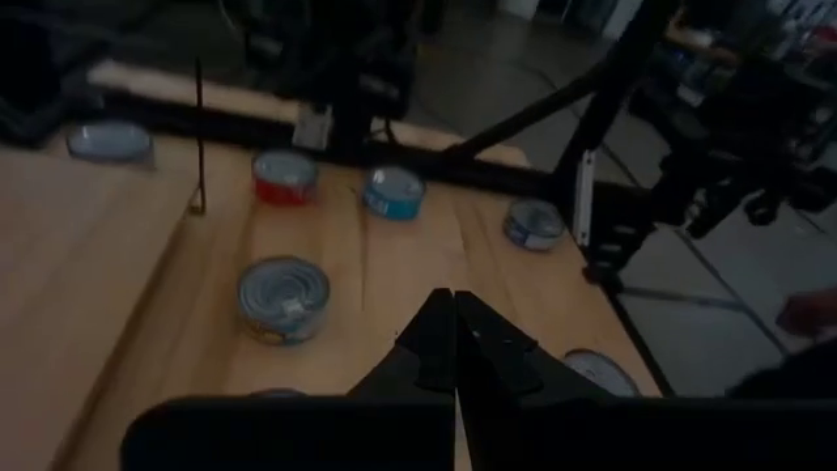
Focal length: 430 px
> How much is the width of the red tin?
7.7 cm
